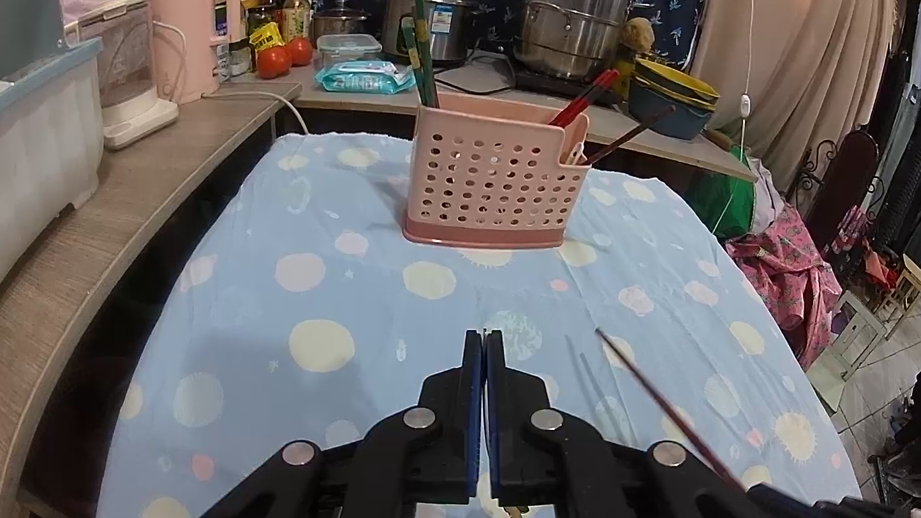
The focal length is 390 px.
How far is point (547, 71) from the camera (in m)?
0.89
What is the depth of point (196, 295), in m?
0.28
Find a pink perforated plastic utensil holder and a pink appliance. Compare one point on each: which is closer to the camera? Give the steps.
Pink perforated plastic utensil holder: pixel (488, 177), depth ≈ 37.6 cm
Pink appliance: pixel (191, 24), depth ≈ 45.4 cm
Depths: 37.6 < 45.4
Closer: pink perforated plastic utensil holder
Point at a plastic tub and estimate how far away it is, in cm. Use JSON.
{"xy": [332, 47], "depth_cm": 75.9}
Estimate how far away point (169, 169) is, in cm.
35.7
